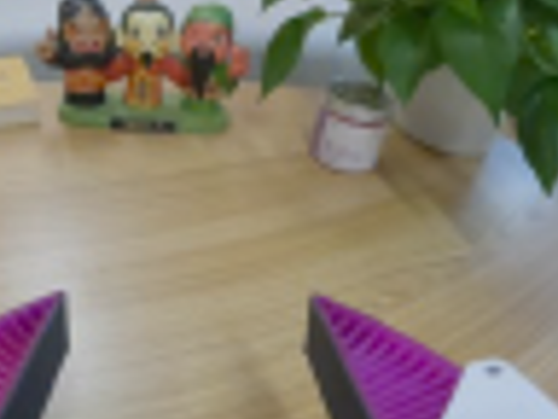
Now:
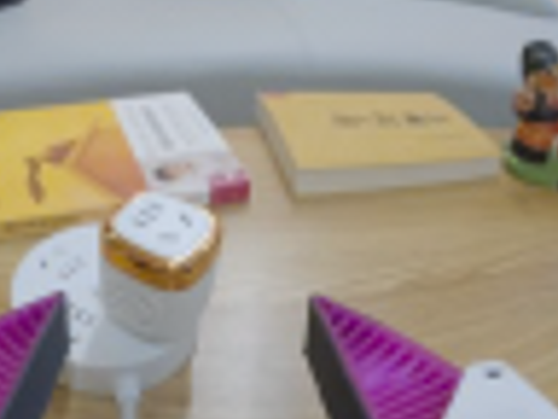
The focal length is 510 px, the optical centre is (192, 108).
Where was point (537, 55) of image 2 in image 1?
[75, 6]
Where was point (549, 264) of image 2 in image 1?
[40, 193]
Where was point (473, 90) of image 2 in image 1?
hidden
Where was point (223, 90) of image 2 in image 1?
out of view
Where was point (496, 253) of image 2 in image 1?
out of view
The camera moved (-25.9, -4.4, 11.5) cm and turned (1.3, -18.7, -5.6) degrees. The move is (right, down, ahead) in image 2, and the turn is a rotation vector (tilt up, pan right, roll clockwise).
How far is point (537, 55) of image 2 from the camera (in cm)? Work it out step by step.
In image 1: (75, 6)
Lens distortion: too large to triangulate
Depth ≈ 37.7 cm
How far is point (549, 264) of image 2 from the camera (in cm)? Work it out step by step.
In image 1: (40, 193)
Lens distortion: too large to triangulate
Depth ≈ 29.1 cm
